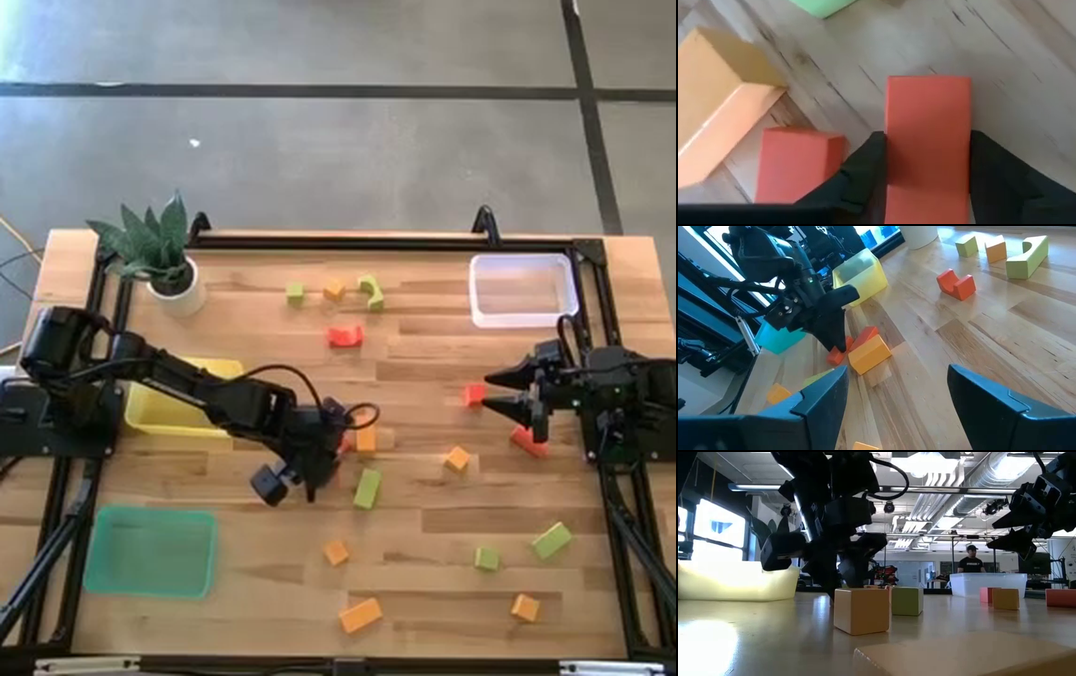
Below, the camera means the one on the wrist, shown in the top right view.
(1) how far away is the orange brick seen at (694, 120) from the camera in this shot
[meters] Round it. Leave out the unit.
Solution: 0.10
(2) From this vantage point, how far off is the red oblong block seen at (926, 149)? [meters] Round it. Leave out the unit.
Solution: 0.10
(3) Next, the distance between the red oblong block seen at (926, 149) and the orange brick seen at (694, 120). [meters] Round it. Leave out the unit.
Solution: 0.08
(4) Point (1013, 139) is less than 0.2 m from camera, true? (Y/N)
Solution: Y
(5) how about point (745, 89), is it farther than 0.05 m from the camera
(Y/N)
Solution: Y
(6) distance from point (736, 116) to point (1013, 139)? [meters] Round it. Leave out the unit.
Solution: 0.10
